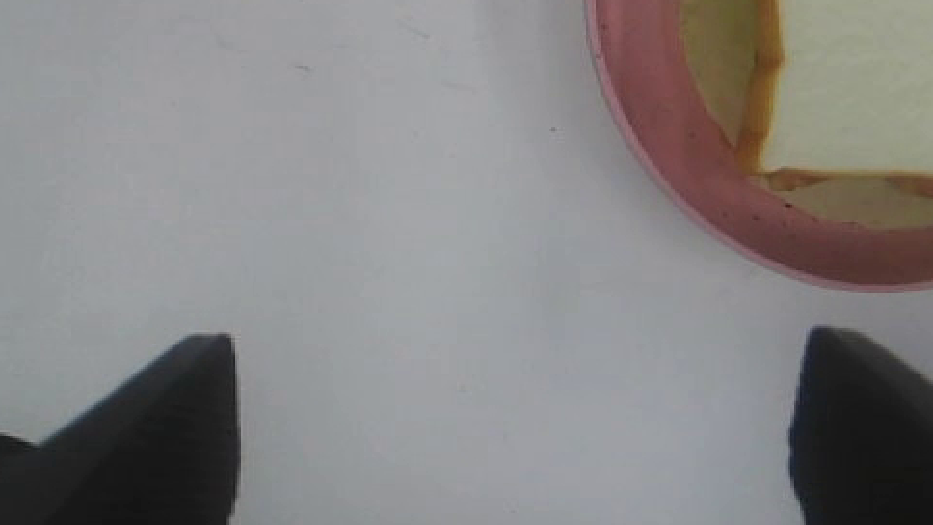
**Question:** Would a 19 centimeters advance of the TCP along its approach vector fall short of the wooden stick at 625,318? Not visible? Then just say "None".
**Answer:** None

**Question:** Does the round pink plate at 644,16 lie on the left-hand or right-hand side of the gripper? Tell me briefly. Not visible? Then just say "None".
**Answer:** Looks like right.

